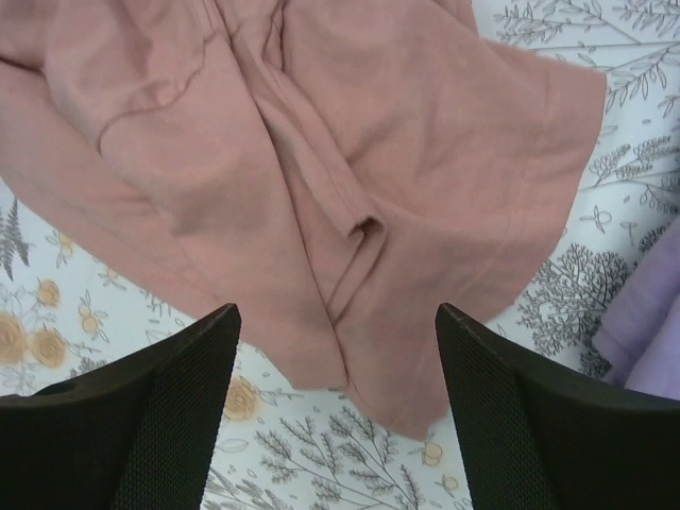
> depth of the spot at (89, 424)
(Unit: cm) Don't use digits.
six centimetres
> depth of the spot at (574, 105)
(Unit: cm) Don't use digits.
eighteen centimetres
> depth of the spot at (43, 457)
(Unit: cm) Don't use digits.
five centimetres
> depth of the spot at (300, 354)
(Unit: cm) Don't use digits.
twenty-two centimetres
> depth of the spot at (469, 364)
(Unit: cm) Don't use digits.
eleven centimetres
